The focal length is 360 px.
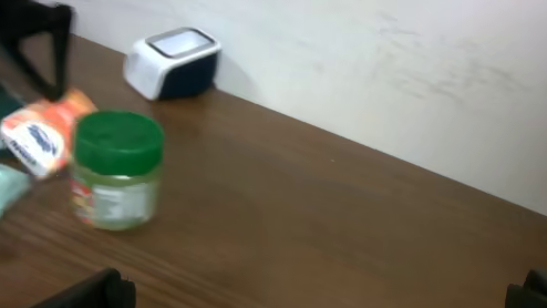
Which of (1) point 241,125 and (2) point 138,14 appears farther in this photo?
(2) point 138,14

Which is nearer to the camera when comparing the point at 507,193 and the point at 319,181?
the point at 319,181

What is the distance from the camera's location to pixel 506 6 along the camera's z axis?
489 mm

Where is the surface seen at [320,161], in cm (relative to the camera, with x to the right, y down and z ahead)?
(7.0, 1.1, 52.8)

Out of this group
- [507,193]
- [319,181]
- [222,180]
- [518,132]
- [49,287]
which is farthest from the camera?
[507,193]

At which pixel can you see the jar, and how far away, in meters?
(117,167), 0.279 meters

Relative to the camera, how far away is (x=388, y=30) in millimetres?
544

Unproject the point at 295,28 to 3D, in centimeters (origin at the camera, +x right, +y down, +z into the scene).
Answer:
(3.6, -20.2, 57.8)

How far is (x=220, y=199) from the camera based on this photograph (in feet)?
1.282

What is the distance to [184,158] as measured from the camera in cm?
43.8

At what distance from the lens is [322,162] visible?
0.527 meters

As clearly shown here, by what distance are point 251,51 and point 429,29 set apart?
0.284 metres

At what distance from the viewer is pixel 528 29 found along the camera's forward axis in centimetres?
49.3

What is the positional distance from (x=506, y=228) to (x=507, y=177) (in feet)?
0.374

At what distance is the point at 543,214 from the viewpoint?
594 mm

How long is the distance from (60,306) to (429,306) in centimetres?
35.1

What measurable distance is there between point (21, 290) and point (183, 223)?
0.425 feet

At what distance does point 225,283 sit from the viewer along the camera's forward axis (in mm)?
299

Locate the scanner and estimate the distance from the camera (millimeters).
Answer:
(174,63), 523 millimeters
